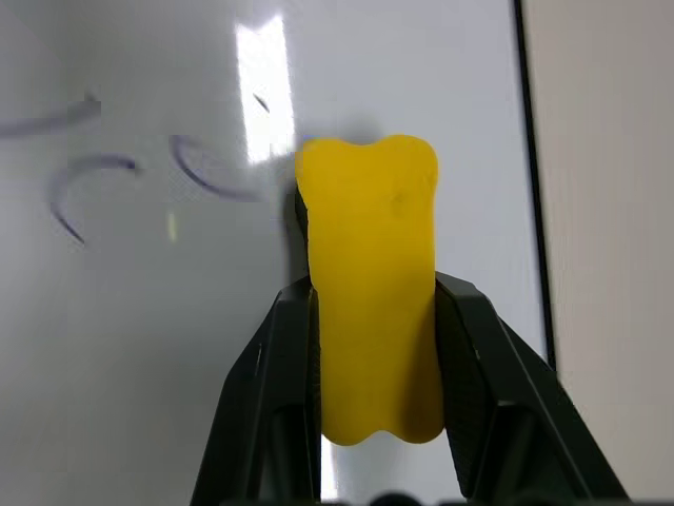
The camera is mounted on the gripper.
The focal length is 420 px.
Query: check: width of the eraser < 1 cm?
Result: No
Query: Report the depth value at the eraser.
Result: 8.8 cm
Query: Actual length of the eraser, please.
Result: 6.1 cm
